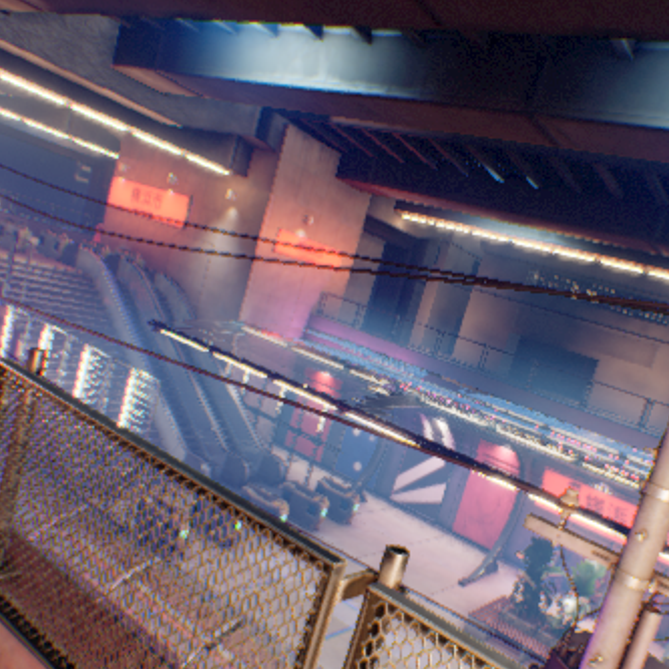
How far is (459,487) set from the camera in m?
27.2

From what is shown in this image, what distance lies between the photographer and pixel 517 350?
50392mm

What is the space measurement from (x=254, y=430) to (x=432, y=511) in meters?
8.78

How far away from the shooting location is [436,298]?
177ft

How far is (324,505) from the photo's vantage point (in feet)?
77.8

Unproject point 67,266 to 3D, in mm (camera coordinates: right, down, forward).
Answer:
(-11582, -2763, 32177)

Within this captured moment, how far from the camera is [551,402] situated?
984 inches

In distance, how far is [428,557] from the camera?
2395 cm

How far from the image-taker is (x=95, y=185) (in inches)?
2612

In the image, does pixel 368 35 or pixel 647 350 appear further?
pixel 647 350

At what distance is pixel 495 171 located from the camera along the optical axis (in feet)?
86.4

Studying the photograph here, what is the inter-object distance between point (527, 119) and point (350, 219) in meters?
20.4

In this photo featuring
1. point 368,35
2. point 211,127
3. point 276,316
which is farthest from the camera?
point 276,316

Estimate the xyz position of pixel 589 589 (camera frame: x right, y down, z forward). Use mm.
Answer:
(7643, 7644, 17476)

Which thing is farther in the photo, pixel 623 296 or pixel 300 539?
pixel 623 296

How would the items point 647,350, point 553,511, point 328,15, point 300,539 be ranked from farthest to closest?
1. point 647,350
2. point 553,511
3. point 328,15
4. point 300,539

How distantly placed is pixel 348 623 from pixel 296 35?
1654 centimetres

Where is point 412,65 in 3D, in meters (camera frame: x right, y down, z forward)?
(2.09, -6.47, 16.60)

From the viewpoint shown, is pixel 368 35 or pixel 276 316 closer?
pixel 368 35

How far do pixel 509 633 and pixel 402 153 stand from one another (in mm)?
21159

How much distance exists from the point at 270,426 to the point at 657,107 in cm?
2569

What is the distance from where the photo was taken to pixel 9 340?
2591cm

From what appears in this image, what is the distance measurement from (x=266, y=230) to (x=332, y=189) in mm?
4463
